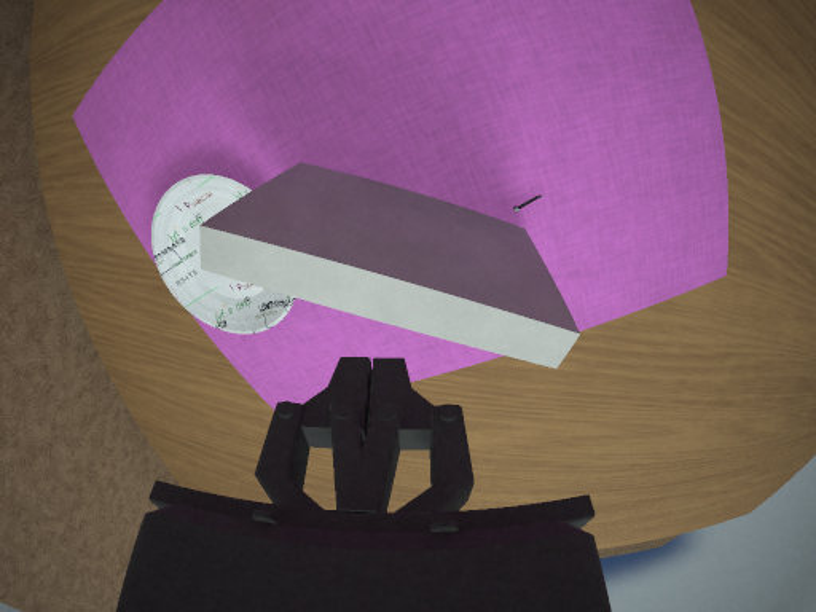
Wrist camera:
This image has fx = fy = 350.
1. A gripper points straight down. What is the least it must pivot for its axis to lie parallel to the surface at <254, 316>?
~57°
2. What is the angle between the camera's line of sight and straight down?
~34°
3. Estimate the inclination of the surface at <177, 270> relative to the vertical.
~58°
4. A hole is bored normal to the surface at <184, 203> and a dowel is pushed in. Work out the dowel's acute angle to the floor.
~58°
